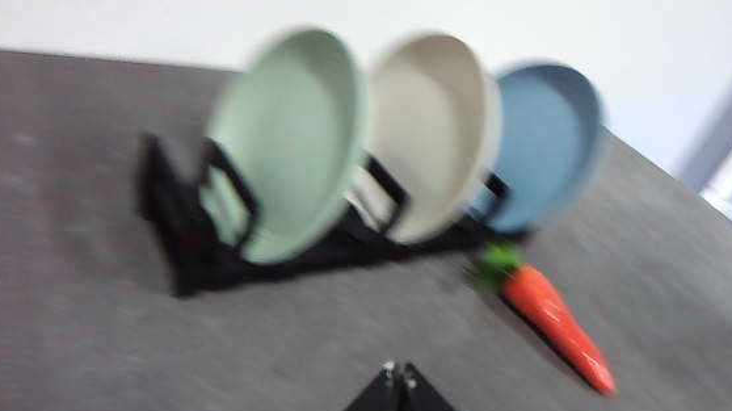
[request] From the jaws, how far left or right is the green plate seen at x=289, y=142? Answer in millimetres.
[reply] Close to 97 millimetres left.
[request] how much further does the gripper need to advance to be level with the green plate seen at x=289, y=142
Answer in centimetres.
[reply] Estimated 41.4 centimetres.
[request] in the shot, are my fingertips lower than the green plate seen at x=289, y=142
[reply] Yes.
